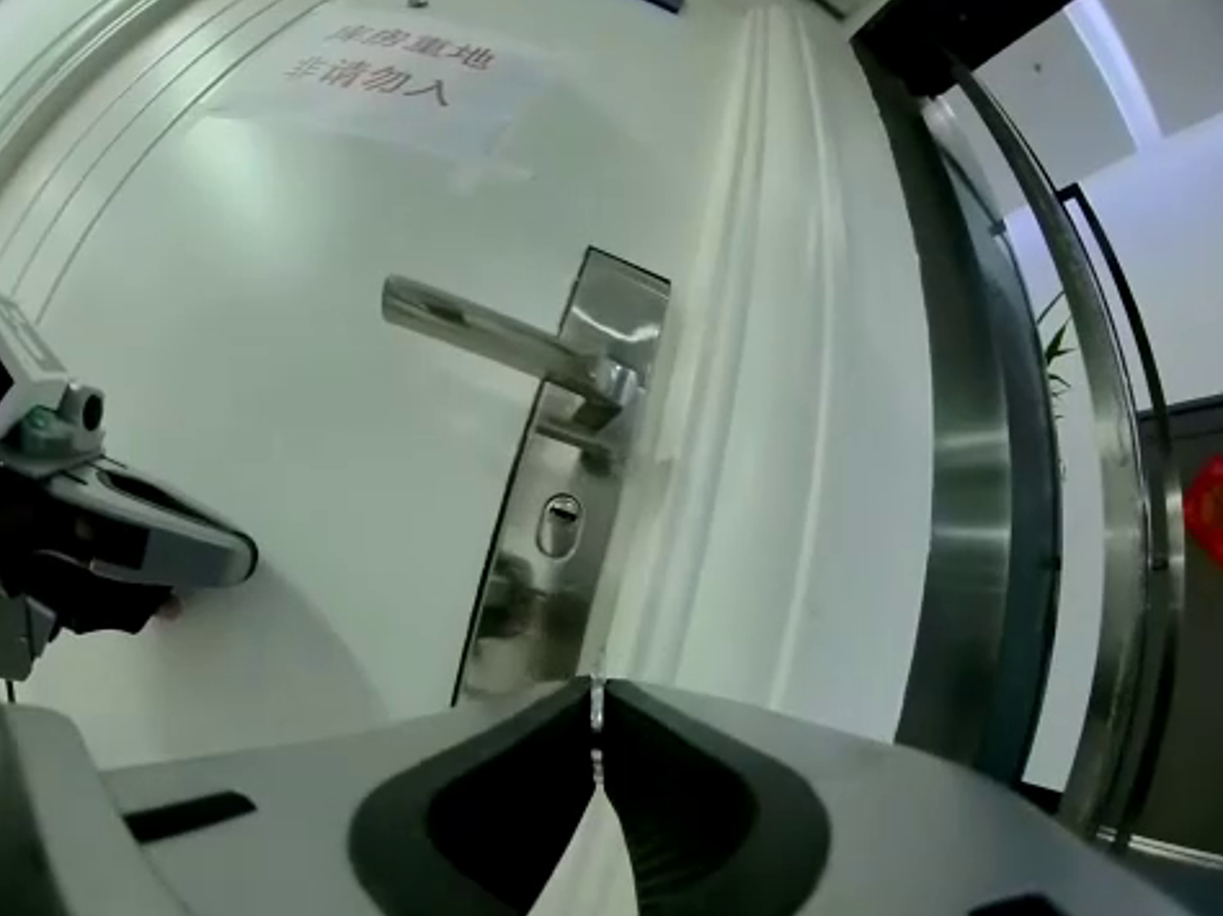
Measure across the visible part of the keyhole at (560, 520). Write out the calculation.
Physical size ≈ 4.0 cm
Edge pixels: (552, 559), (567, 494)
Size in pixels = √((567 − 552)² + (559 − 494)²) = 67 px
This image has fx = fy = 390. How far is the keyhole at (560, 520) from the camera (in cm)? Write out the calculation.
Depth = focal length × physical size ÷ size in pixels = 390 × 4.0 ÷ 67 = 23.3 cm
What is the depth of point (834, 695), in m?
0.245
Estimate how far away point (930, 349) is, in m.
0.345
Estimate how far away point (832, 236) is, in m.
0.277
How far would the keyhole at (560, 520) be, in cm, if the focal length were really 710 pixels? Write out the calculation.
Depth = focal length × physical size ÷ size in pixels = 710 × 4.0 ÷ 67 = 42.4 cm
